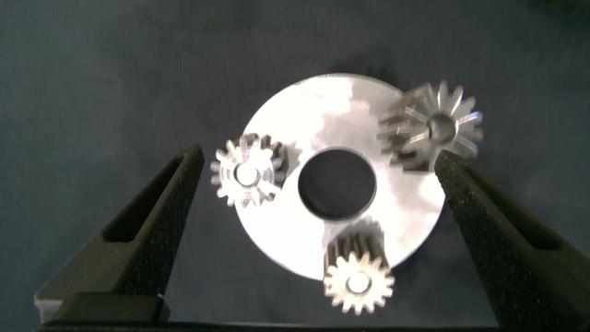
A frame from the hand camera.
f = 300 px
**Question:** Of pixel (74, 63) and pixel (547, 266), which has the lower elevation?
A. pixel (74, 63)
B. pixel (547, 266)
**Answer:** A

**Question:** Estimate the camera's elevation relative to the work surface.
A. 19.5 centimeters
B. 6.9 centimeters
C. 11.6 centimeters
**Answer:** A

